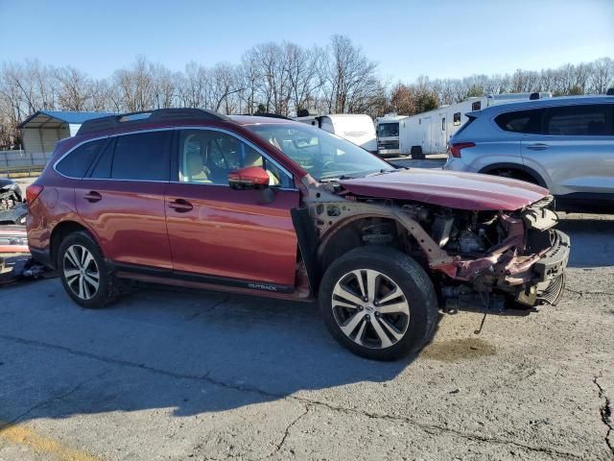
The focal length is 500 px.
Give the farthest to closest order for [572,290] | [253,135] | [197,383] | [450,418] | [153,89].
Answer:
[153,89] → [572,290] → [253,135] → [197,383] → [450,418]

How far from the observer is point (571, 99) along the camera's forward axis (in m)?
7.17

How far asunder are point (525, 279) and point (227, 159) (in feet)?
8.31

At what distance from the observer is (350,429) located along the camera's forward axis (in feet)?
9.36

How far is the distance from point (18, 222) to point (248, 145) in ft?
20.4

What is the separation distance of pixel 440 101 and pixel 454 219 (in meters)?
79.3

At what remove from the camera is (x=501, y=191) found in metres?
3.66

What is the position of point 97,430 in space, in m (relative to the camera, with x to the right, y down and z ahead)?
(-1.25, 1.20, 2.99)

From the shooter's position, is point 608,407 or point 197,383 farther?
point 197,383

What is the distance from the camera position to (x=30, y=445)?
2.89m

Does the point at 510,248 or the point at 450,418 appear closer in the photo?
the point at 450,418

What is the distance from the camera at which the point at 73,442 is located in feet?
9.49

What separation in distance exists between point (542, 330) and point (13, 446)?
3.79 m

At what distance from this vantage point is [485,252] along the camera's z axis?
3508mm

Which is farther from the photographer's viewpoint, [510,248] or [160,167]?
[160,167]

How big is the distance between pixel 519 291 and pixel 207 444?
2194 mm

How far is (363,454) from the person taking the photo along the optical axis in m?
2.62

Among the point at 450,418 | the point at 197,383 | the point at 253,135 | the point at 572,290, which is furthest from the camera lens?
the point at 572,290

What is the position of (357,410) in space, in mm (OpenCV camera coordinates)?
(305, 1090, 3037)

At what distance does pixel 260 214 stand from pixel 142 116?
1.92 m

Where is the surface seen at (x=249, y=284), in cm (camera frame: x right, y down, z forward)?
(-47, 45, 413)

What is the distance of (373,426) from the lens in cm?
287

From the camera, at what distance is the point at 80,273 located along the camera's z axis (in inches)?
206
